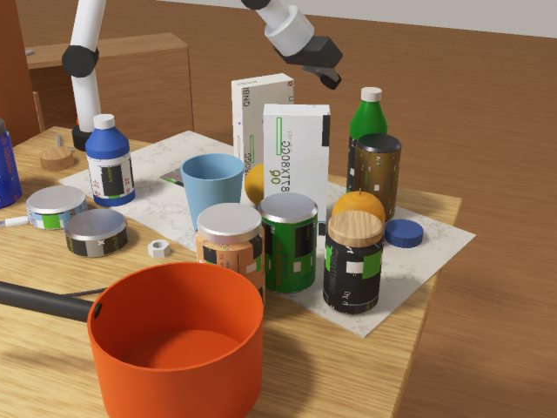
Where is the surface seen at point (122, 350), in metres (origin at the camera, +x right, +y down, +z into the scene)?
(-0.171, 0.155, 0.697)

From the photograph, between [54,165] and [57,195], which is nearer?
[57,195]

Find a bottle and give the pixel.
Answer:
(110, 164)

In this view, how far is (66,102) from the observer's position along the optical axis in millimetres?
2253

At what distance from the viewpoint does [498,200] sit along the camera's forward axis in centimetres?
250.9

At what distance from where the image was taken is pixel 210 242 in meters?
0.70

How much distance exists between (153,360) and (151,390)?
132 mm

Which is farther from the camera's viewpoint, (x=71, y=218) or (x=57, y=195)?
(x=57, y=195)

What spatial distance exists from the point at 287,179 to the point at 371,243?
204 millimetres

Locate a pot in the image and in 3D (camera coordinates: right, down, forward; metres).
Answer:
(155, 335), at (-0.141, 0.145, 0.728)

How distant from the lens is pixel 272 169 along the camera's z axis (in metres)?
0.87

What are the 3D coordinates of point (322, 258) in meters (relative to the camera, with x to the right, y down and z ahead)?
(0.061, 0.068, 0.872)

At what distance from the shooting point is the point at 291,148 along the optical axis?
2.811 feet

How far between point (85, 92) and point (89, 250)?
1.296 feet

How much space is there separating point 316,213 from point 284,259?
0.07m

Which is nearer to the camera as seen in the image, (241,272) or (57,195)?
(241,272)

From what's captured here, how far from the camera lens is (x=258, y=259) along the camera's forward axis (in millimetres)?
721

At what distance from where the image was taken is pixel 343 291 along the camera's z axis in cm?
74.4

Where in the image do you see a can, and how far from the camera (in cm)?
(55, 206), 93.1 cm

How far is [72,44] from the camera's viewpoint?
110.9cm
